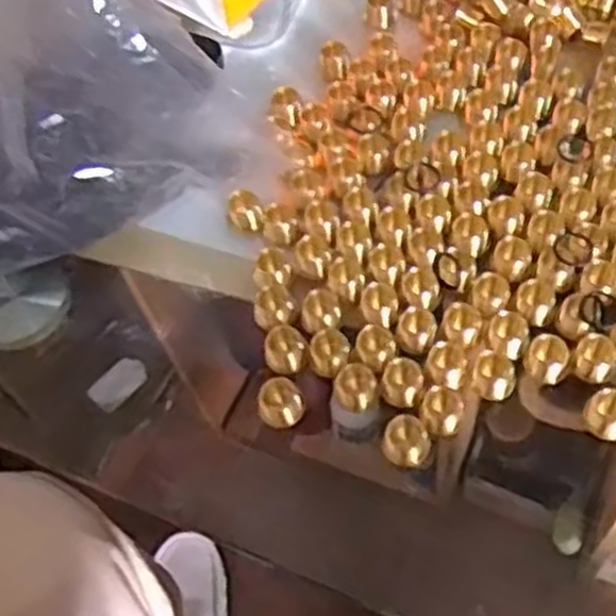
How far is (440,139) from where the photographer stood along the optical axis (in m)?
0.45

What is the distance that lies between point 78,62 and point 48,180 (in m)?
0.07

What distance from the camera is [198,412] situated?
91.0 cm

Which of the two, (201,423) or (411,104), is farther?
(201,423)

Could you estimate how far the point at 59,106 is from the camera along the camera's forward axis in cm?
35.5

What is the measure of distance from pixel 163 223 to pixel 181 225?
11 millimetres

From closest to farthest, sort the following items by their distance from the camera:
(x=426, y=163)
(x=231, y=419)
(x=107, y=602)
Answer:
(x=107, y=602) < (x=426, y=163) < (x=231, y=419)

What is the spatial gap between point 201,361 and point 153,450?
4.63 inches

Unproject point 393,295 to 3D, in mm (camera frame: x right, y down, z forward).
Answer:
(42, -6, 420)

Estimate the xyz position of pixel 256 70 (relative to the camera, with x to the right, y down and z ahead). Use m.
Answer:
(-0.032, -0.148, 0.525)

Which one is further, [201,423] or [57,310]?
[201,423]

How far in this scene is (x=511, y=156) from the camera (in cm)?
45.2

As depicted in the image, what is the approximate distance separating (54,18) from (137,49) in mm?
32

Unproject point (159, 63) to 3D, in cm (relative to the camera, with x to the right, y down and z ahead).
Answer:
(-6.0, -9.8, 33.9)

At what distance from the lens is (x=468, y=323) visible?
409 mm

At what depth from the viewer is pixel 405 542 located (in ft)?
2.88

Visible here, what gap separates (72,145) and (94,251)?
0.09 m

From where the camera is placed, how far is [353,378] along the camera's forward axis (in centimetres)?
40.0

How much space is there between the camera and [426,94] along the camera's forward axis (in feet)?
1.57

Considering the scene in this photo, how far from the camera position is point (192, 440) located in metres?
0.92

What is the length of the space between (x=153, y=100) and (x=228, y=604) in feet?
1.99

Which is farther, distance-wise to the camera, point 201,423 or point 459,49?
point 201,423

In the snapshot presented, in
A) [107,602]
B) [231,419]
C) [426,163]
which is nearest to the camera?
[107,602]
